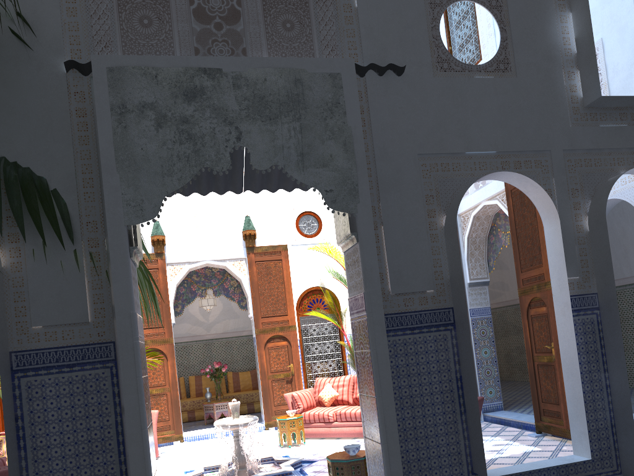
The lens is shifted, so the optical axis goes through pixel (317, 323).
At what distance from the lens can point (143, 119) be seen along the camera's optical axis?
247 cm

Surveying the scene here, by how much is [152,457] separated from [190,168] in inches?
53.0

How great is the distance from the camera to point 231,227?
7466 mm

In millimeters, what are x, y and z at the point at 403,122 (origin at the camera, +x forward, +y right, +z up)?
(3078, 494, 1142)

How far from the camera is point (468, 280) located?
623 centimetres

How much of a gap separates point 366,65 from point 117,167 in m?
1.52

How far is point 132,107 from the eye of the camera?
2.46 metres

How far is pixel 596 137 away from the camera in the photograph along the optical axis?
3360 millimetres

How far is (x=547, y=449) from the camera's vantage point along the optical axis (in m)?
4.54

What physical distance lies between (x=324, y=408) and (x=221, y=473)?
185 centimetres

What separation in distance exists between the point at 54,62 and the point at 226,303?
7.06m

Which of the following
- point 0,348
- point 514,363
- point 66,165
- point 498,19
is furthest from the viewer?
point 514,363

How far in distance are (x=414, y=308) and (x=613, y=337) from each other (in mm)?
1232

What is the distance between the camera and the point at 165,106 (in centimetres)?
251

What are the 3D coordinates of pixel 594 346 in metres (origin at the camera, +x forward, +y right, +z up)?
(3.26, 1.67, -0.13)

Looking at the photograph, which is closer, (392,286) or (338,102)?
(338,102)

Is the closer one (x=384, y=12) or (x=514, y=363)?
(x=384, y=12)

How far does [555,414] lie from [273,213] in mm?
4566

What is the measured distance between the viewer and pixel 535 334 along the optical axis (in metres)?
4.98

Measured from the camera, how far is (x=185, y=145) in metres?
2.52

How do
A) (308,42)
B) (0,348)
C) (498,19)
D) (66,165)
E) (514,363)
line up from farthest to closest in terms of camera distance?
(514,363) → (498,19) → (308,42) → (66,165) → (0,348)

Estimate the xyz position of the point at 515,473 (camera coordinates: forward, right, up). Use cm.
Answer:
(309, 113, -85)
